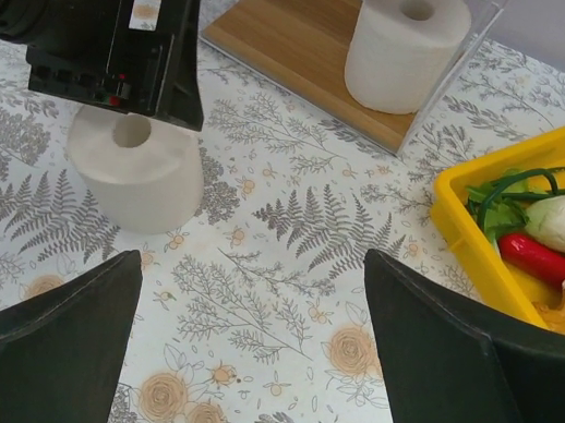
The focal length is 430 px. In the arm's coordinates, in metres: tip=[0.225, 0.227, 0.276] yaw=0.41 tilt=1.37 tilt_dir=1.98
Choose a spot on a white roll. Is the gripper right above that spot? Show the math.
White roll: at (413, 21)
Going straight down, the gripper lands at: (250, 368)
Gap right in the picture ≈ 0.159 m
Gap up in the picture ≈ 0.307 m
Picture right, in the arm's axes = (cos(yaw), sin(yaw)) = (cos(0.41), sin(0.41)) = (0.917, 0.399)
Picture up, in the arm's axes = (-sin(yaw), cos(yaw)) = (-0.399, 0.917)
Move = gap right · picture right + gap up · picture up = 0.159 · (0.917, 0.399) + 0.307 · (-0.399, 0.917) = (0.023, 0.345) m
New position = tip + move = (0.225, 0.227) + (0.023, 0.345) = (0.248, 0.572) m
Length of the move = √(0.023² + 0.345²) = 0.346 m
Lined up (within 0.02 m)? 0.346 ≥ 0.02, so no
